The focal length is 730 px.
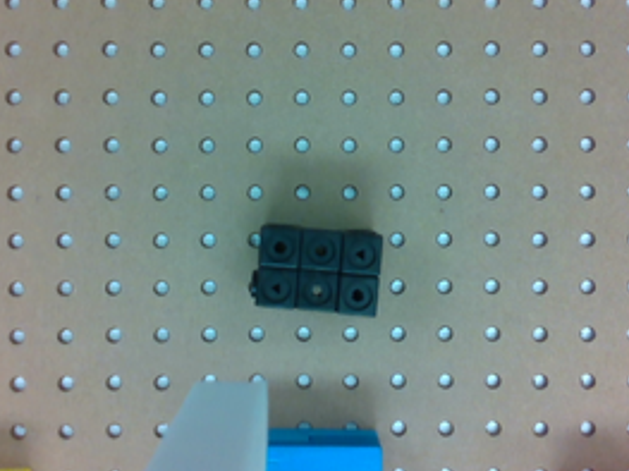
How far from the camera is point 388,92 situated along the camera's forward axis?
0.39 metres

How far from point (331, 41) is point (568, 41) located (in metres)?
0.12

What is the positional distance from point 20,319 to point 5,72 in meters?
0.13

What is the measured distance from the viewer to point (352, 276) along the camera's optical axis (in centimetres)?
35.3

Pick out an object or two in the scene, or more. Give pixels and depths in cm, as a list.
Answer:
- pegboard [493,108]: 39.1 cm
- blue block [328,467]: 36.6 cm

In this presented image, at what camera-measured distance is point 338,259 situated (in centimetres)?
35.3

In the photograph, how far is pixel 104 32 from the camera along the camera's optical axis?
385mm

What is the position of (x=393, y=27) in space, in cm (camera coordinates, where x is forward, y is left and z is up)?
(38.8, -4.2, 11.0)

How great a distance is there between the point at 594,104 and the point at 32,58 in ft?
0.98

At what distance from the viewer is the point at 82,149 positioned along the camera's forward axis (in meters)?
0.39

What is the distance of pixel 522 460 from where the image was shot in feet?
1.31

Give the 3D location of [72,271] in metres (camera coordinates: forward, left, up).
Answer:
(0.389, 0.128, -0.019)

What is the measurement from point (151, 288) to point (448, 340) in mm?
161

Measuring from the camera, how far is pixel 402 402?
1.301ft

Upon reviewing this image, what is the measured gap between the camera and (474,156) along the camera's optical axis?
15.43 inches
